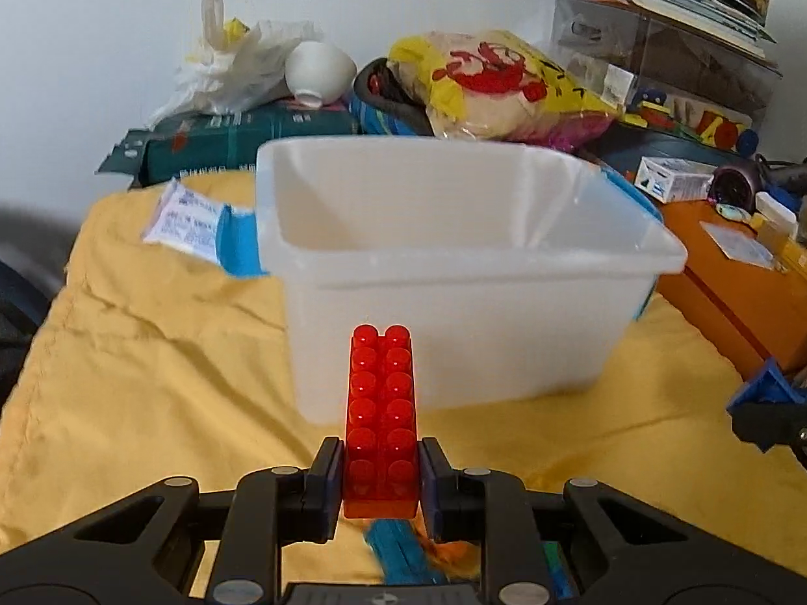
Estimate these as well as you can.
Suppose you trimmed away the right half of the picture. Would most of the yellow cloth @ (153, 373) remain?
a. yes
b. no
a
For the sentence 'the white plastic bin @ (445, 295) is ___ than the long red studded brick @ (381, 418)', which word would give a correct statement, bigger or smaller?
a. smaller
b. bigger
b
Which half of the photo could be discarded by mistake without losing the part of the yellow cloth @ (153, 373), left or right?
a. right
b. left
a
